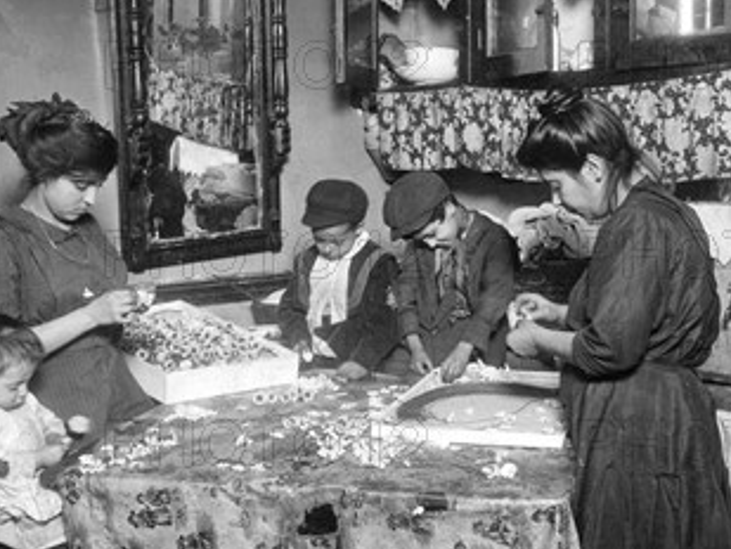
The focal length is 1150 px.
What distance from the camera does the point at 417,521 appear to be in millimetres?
2859

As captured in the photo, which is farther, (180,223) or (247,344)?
(180,223)

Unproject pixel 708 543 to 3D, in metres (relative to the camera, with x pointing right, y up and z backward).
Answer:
(0.95, -0.75, -3.17)

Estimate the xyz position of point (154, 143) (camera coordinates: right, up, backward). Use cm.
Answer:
(-98, 61, -536)

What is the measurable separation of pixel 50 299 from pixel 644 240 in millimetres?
1904

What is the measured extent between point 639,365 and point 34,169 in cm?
199

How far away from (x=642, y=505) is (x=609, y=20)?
8.04ft

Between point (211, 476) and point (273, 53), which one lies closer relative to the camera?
point (211, 476)

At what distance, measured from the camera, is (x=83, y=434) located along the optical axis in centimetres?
359

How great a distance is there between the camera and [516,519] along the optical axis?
2.81m

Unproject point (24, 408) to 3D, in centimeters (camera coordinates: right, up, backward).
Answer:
(-104, -41, -347)

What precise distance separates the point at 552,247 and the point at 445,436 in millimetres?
2253

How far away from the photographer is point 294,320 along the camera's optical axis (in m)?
5.31

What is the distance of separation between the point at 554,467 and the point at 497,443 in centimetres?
24

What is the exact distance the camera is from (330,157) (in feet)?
20.3

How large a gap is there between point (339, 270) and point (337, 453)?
208cm

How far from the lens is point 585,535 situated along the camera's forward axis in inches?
122

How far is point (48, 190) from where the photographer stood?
12.3 feet

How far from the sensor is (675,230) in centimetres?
313

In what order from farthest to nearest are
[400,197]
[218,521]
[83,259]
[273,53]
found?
[273,53], [400,197], [83,259], [218,521]

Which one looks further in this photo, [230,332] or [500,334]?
[500,334]

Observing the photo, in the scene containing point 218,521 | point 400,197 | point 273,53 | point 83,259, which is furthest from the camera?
point 273,53

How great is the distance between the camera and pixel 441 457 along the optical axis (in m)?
3.15
